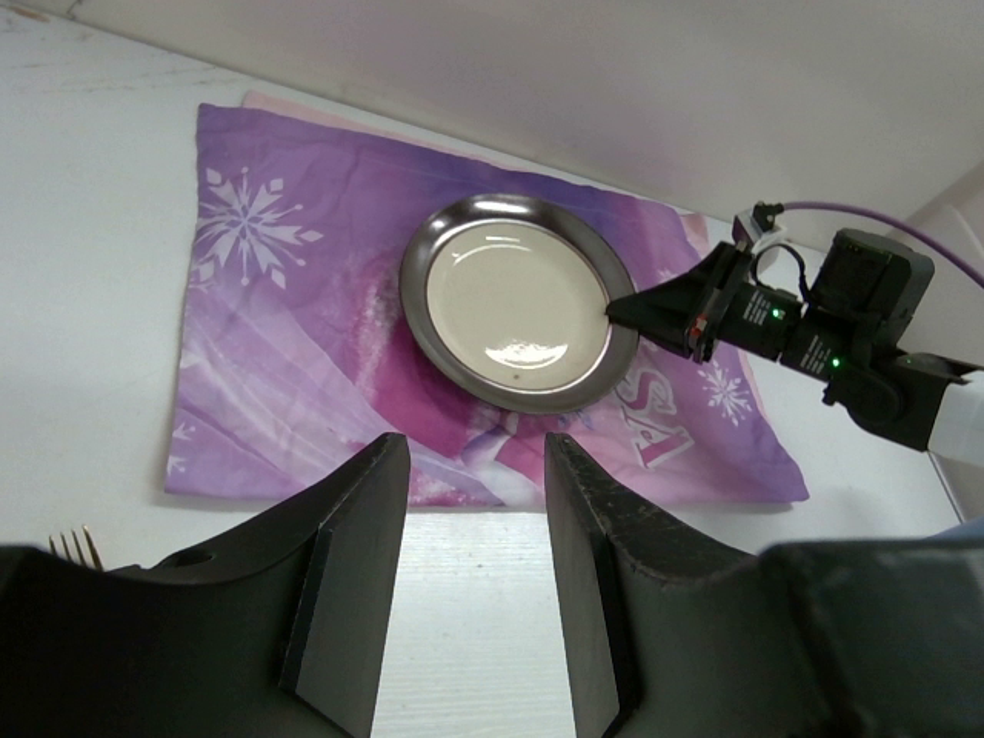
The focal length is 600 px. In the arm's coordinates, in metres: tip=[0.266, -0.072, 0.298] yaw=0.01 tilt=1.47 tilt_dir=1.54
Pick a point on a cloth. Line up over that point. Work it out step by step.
Cloth: at (302, 360)
Going straight down, the gripper lands at: (306, 637)
Gap right in the image ≈ -0.035 m
Gap up in the image ≈ 0.195 m
Image right, in the arm's axes = (cos(yaw), sin(yaw)) = (cos(0.01), sin(0.01)) = (1.000, 0.010)
Image up, in the arm's axes = (-sin(yaw), cos(yaw)) = (-0.010, 1.000)
Move = gap right × image right + gap up × image up = -0.035 × (1.000, 0.010) + 0.195 × (-0.010, 1.000) = (-0.037, 0.195) m
Target = tip + move = (0.266, -0.072) + (-0.037, 0.195) = (0.229, 0.123) m
Distance to move = √((-0.037)² + 0.195²) = 0.198 m
Already lined up (within 0.02 m)? 0.198 ≥ 0.02, so no
